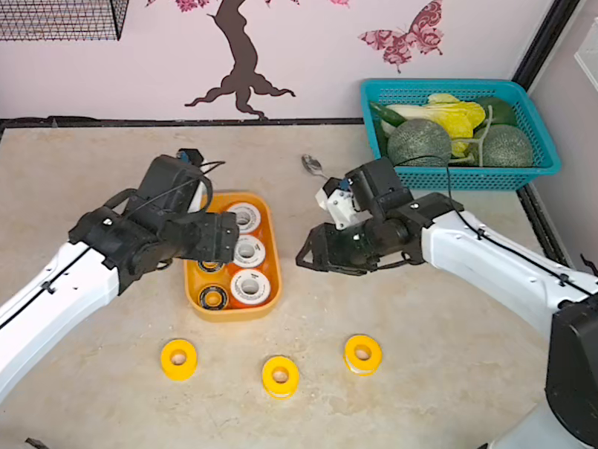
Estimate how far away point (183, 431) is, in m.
0.82
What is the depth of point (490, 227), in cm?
105.9
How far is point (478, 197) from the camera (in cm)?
109.4
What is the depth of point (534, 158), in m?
1.07
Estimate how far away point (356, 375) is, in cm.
87.3
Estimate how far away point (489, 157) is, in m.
1.04
